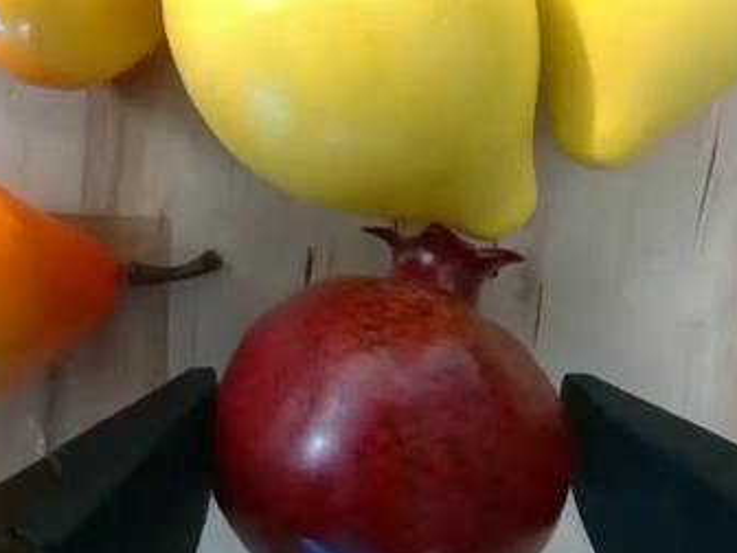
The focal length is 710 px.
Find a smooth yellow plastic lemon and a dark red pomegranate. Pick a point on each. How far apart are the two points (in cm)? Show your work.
Smooth yellow plastic lemon: at (352, 16), depth: about 7.3 cm
Dark red pomegranate: at (395, 450), depth: about 8.0 cm
Gap in the image plane: about 4.6 cm
Depth gap = 8.0 - 7.3 = 0.7 cm
Total distance = sqrt(gap in the image plane^2 + depth gap^2) = sqrt(4.6^2 + 0.7^2) = 4.7 cm
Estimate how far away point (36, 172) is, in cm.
11.0
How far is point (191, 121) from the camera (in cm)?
11.0
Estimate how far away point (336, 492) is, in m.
0.080
